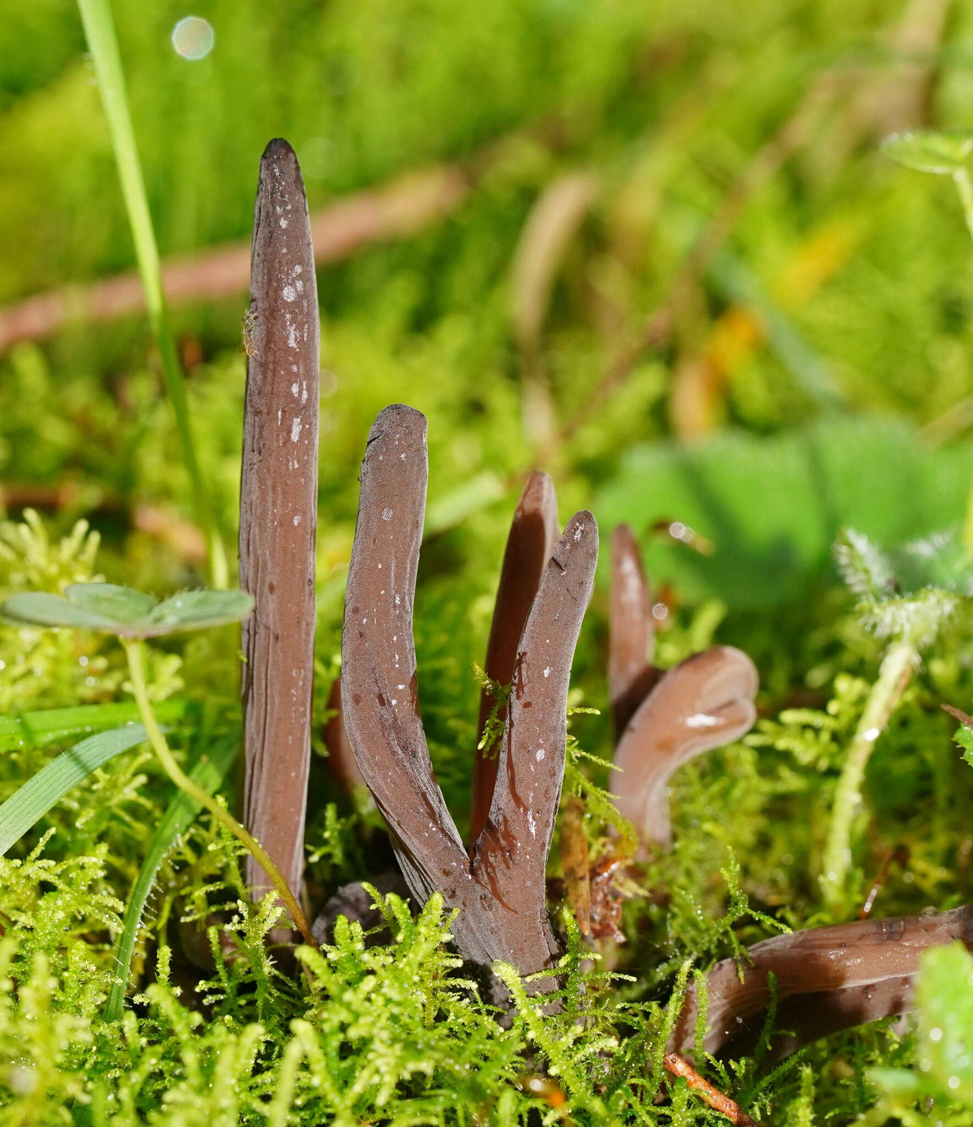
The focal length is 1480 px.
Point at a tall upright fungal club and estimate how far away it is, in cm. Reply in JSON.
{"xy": [280, 517], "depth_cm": 10.2}
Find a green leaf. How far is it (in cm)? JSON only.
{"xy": [157, 854], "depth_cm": 11.1}
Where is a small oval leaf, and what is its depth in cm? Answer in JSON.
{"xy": [196, 611], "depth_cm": 9.3}
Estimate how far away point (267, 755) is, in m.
0.106
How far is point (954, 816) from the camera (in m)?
0.134
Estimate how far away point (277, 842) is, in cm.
10.8
